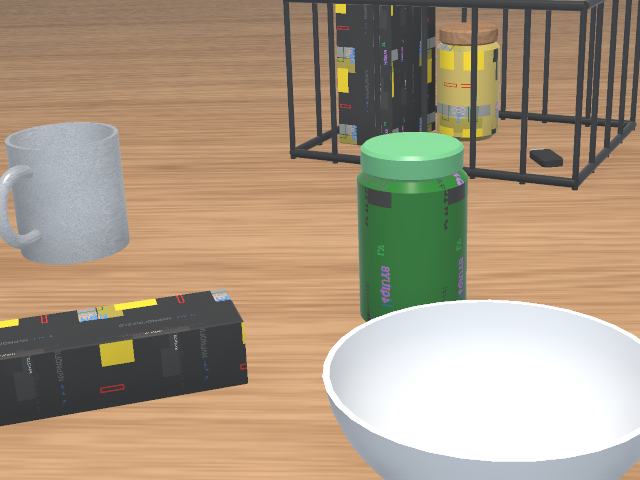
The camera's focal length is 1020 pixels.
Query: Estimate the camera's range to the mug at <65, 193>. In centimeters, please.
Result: 73.1 centimeters.
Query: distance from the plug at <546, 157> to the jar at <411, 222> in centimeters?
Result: 39.6 centimeters.
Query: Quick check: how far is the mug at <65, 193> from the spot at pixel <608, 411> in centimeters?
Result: 42.0 centimeters.
